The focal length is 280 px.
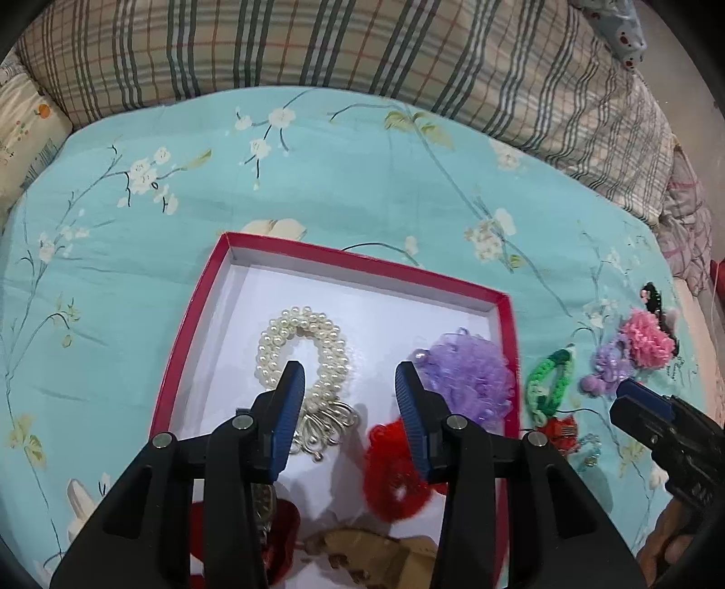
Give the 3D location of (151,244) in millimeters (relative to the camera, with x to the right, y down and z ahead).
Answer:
(-148, -39, 169)

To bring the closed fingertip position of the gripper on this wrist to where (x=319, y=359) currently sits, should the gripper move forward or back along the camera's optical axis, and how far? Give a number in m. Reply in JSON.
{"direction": "forward", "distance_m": 0.035}

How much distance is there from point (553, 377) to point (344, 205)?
239 millimetres

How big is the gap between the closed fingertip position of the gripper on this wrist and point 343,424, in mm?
41

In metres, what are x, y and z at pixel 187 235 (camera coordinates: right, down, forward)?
(-0.118, -0.045, 0.177)

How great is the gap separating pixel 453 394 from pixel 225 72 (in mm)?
359

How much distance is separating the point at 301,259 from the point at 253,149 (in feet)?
0.38

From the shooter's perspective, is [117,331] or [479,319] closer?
[117,331]

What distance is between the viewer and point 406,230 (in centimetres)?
21.5

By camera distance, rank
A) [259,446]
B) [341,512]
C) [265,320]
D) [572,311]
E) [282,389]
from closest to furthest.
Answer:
[259,446], [282,389], [341,512], [265,320], [572,311]

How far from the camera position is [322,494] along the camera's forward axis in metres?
0.13

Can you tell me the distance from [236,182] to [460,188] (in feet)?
0.66

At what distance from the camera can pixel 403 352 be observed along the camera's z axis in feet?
0.58

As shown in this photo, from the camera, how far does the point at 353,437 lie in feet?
0.48

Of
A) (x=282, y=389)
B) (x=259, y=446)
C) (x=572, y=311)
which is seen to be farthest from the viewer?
(x=572, y=311)

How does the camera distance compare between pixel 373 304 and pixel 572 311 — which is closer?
pixel 373 304

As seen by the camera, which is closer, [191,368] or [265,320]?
[191,368]

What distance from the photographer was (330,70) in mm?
224

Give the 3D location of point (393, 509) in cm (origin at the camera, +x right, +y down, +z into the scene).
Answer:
(2.5, 11.8, 12.1)

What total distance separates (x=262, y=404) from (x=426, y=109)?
0.34m

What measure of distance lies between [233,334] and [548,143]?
47.2 centimetres

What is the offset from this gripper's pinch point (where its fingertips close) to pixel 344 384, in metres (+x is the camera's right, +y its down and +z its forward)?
(-0.003, 0.017, 0.031)

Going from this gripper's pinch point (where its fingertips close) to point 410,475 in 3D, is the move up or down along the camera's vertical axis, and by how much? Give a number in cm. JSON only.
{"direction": "down", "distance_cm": 6.1}

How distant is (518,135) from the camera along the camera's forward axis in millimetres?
287

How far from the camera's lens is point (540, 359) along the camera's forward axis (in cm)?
20.6

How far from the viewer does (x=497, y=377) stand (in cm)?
15.3

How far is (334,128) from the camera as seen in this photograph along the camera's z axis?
0.726ft
